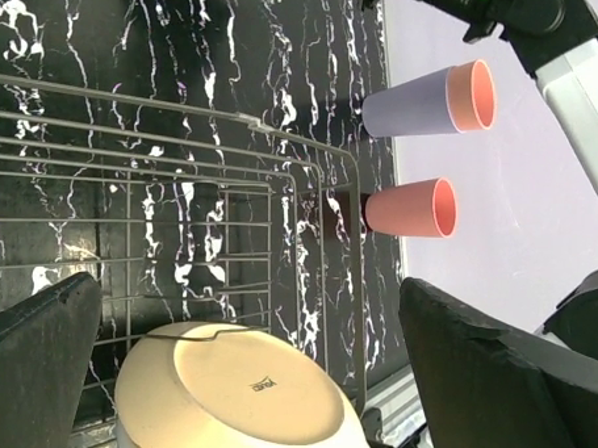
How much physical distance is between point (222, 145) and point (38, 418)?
0.424 metres

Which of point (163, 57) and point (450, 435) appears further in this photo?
point (163, 57)

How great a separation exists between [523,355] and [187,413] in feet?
0.859

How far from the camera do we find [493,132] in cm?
80.7

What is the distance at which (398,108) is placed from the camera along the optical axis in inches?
27.32

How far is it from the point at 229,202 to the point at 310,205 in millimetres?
140

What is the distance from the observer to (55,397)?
111 mm

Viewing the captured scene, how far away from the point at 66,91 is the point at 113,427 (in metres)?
0.264

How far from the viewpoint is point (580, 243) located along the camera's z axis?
2.467 feet

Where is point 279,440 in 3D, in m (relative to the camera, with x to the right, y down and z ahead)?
(-0.013, 0.135, 0.318)

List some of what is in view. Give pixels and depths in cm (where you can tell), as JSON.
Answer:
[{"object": "rack", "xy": [99, 149]}, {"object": "cream plate", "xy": [243, 405], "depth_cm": 34.3}]

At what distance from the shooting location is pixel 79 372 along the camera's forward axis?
12.7 cm

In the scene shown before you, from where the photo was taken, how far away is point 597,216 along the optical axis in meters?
0.738

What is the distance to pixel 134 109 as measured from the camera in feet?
1.393

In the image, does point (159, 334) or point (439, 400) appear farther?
point (159, 334)

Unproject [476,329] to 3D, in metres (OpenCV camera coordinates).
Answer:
(0.035, 0.021, 0.106)

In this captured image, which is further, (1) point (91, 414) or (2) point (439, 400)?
(1) point (91, 414)

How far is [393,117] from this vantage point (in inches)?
27.74
